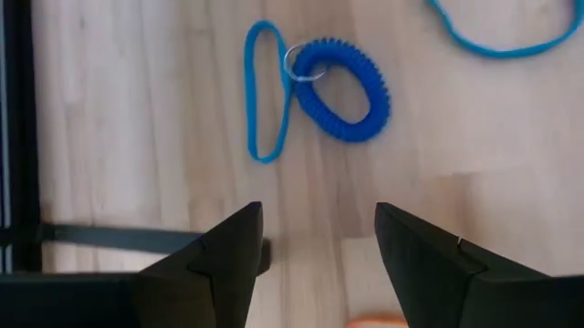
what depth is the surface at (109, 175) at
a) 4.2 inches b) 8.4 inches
b) 8.4 inches
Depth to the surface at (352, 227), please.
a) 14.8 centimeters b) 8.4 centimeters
a) 14.8 centimeters
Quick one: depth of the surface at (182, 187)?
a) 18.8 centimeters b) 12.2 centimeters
a) 18.8 centimeters
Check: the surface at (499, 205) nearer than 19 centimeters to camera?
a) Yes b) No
a) Yes
